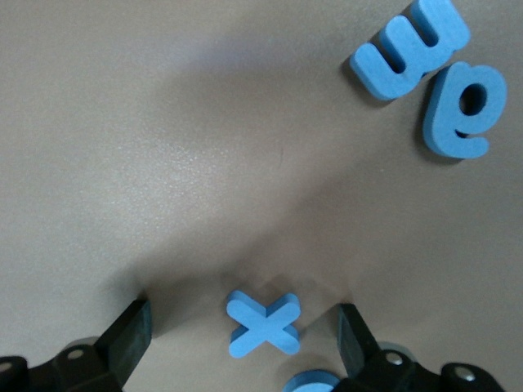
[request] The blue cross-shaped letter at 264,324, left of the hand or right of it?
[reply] Right.
